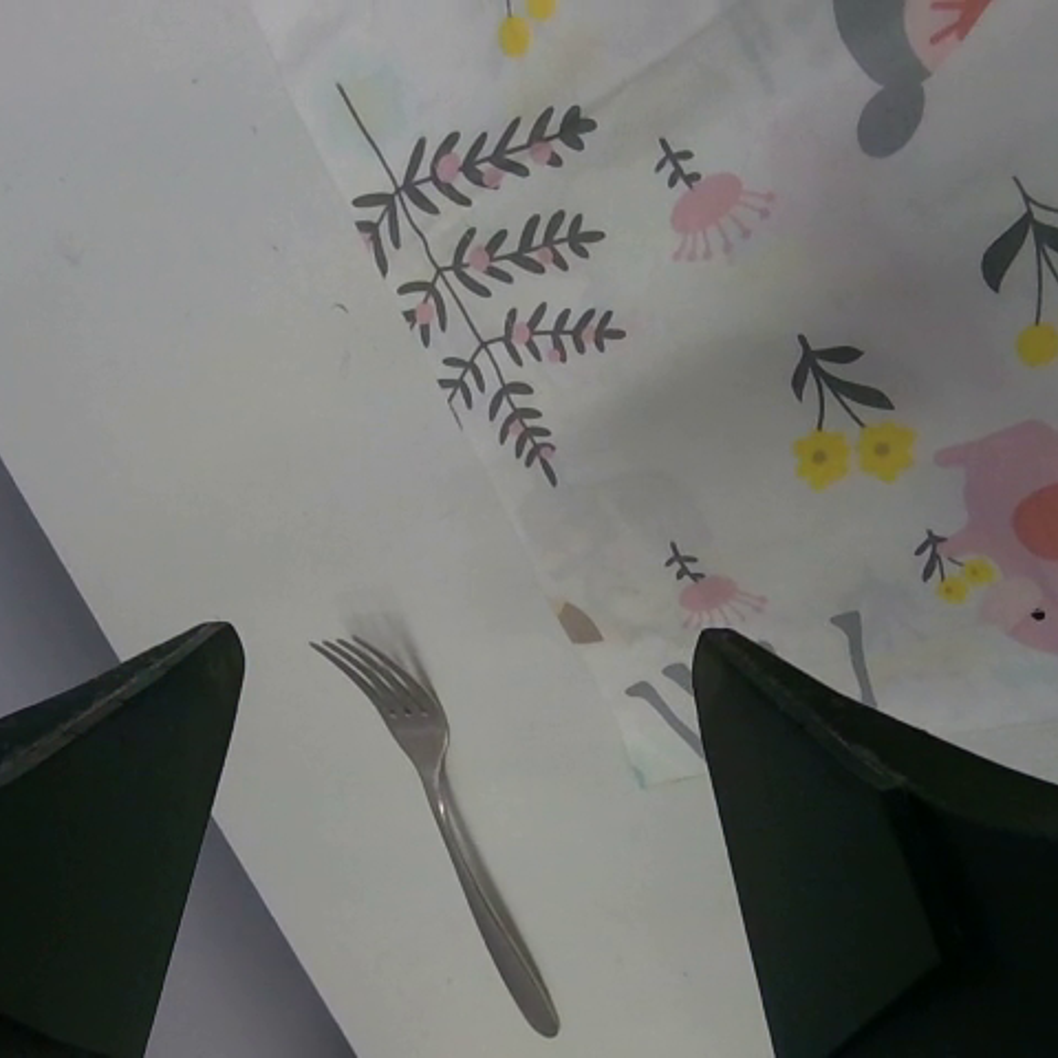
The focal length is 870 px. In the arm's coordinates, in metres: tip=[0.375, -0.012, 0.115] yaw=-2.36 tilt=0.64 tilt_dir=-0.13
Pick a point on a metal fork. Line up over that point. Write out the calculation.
Metal fork: pixel (411, 710)
Spot straight below the gripper: (631, 480)
Gap right in the picture ≈ -0.076 m
Gap up in the picture ≈ -0.098 m
Picture right, in the arm's axes = (cos(yaw), sin(yaw)) = (cos(-2.36), sin(-2.36)) = (-0.710, -0.704)
Picture up, in the arm's axes = (-sin(yaw), cos(yaw)) = (0.704, -0.710)
Move = gap right × picture right + gap up × picture up = -0.076 × (-0.710, -0.704) + (-0.098) × (0.704, -0.710) = (-0.015, 0.123) m
Target = tip + move = (0.375, -0.012) + (-0.015, 0.123) = (0.360, 0.111) m
Distance to move = √((-0.015)² + 0.123²) = 0.124 m
Lined up already (within 0.02 m)? 0.124 ≥ 0.02, so no
